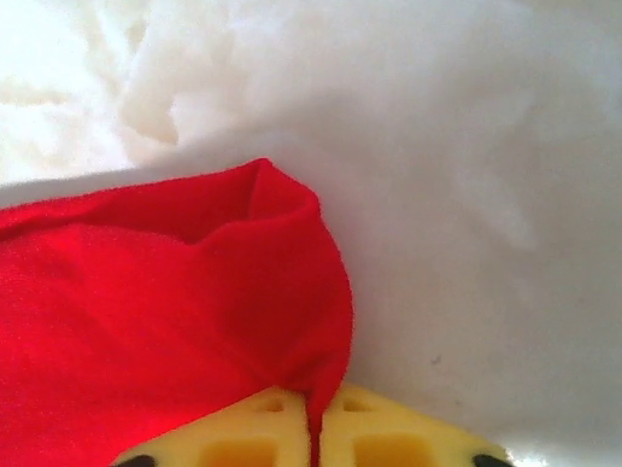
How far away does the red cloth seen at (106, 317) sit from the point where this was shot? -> 4.1 inches.
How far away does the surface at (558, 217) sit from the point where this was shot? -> 3.0 inches.
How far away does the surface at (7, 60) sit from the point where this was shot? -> 4.1 inches.
